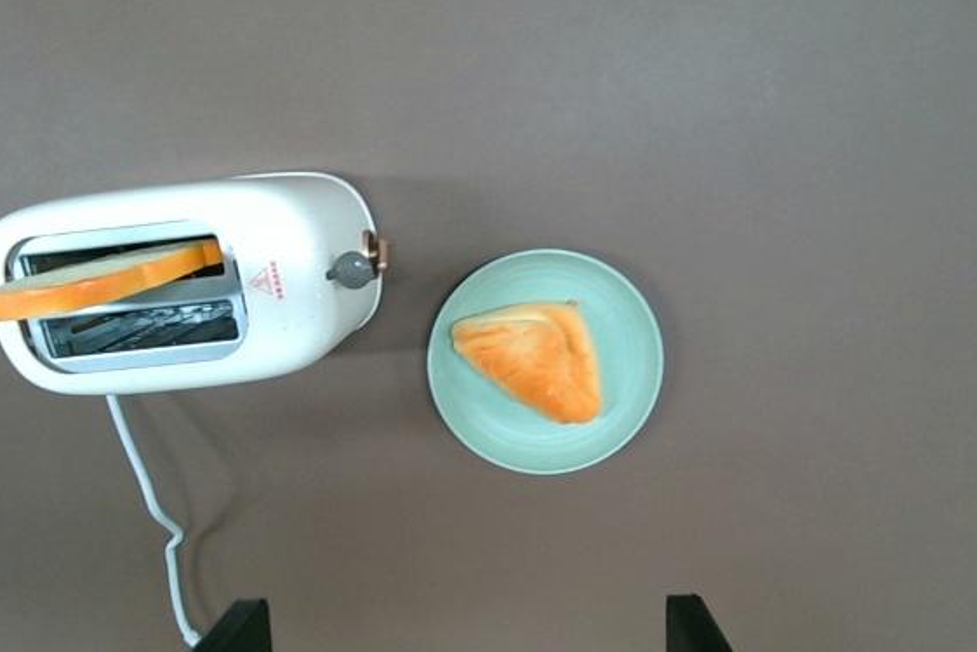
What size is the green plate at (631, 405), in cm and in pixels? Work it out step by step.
Actual size ≈ 20.3 cm
Opposite edges: (426, 361), (663, 361)
Size in the image = 663 − 426 = 237 px
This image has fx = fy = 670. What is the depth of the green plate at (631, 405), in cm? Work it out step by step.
Depth = focal length × actual size ÷ size in the image = 670 × 20.3 ÷ 237 = 57.4 cm
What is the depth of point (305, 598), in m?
0.667
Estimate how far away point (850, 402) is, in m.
0.598
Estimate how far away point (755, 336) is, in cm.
58.3
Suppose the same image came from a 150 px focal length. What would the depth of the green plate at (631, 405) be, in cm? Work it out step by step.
Depth = focal length × actual size ÷ size in the image = 150 × 20.3 ÷ 237 = 12.8 cm
